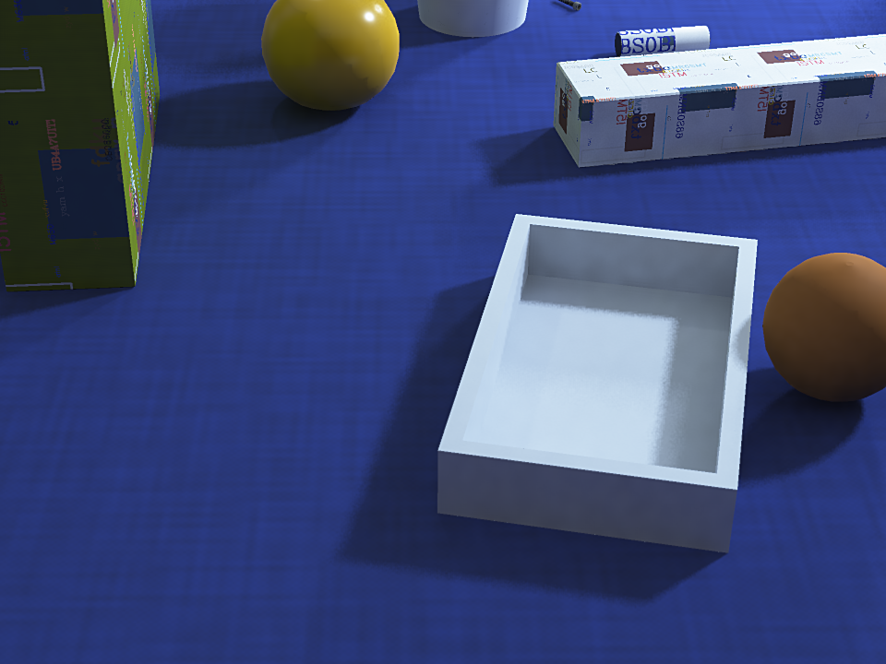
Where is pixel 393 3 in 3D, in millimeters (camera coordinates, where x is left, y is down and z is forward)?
(29, -192, 950)

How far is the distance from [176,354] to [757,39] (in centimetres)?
42.1

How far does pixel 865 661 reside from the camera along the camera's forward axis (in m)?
0.515

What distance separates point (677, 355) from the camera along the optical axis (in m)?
0.649

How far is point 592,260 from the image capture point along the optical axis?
688 mm

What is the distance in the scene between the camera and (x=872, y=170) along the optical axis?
2.576 feet

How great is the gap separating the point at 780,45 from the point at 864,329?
0.268m

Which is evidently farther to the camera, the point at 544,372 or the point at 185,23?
the point at 185,23

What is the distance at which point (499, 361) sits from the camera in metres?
0.638

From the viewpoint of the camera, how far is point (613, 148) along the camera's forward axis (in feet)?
2.565

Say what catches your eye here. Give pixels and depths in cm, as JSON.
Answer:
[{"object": "tray", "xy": [605, 385], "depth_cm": 63.2}]

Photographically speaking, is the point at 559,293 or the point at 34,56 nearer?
the point at 34,56

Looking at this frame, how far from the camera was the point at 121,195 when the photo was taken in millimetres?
667

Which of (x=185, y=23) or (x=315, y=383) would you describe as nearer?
(x=315, y=383)

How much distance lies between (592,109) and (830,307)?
0.210 metres

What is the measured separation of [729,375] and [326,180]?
0.255 meters

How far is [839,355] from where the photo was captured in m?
0.595

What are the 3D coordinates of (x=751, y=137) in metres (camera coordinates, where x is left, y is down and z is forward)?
(-0.151, -0.095, 0.795)
